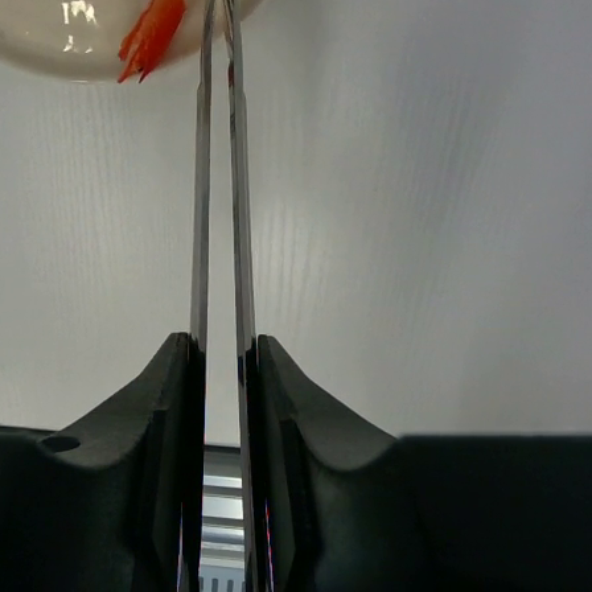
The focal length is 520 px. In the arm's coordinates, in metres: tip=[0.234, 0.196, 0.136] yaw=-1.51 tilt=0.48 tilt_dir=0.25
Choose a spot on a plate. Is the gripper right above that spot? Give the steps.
Plate: at (56, 16)
Spot straight below the gripper: (250, 222)
Error right in the picture ≈ -0.085 m
Error up in the picture ≈ 0.096 m
Picture right, in the arm's axes = (cos(yaw), sin(yaw)) = (cos(-1.51), sin(-1.51)) = (0.061, -0.998)
Picture up, in the arm's axes = (-sin(yaw), cos(yaw)) = (0.998, 0.061)
Move = error right × picture right + error up × picture up = -0.085 × (0.061, -0.998) + 0.096 × (0.998, 0.061) = (0.091, 0.091) m
New position = tip + move = (0.234, 0.196) + (0.091, 0.091) = (0.325, 0.287) m
Distance to move = √(0.091² + 0.091²) = 0.129 m
Lined up (within 0.02 m)? 0.129 ≥ 0.02, so no
